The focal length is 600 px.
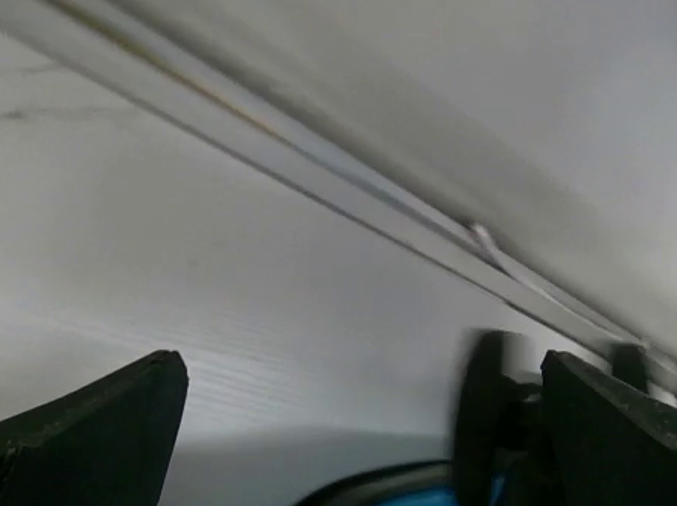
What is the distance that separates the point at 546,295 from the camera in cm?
57.1

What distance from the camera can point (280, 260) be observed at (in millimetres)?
344

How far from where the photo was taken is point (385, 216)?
1.392 ft

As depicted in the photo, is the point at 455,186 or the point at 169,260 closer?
the point at 169,260

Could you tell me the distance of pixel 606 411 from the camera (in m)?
0.101

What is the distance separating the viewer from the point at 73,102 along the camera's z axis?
0.904 ft

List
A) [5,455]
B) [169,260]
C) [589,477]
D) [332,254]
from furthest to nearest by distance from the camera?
1. [332,254]
2. [169,260]
3. [589,477]
4. [5,455]

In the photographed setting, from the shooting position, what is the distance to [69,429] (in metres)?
0.097

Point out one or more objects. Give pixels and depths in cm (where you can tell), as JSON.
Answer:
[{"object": "black wheel", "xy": [487, 417]}, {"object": "metal rail", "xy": [353, 198], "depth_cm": 40.4}]

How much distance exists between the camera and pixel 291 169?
1.205ft

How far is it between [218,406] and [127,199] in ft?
0.365

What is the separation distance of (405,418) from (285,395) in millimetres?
104

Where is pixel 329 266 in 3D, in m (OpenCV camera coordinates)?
(-0.005, 0.009, 0.369)

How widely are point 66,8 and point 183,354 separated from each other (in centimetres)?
16.4

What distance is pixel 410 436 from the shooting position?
40.1 cm

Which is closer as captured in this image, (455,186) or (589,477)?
(589,477)

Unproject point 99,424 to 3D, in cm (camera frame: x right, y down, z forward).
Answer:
(-4.2, 3.1, 10.7)

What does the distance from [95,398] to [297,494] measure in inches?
9.88
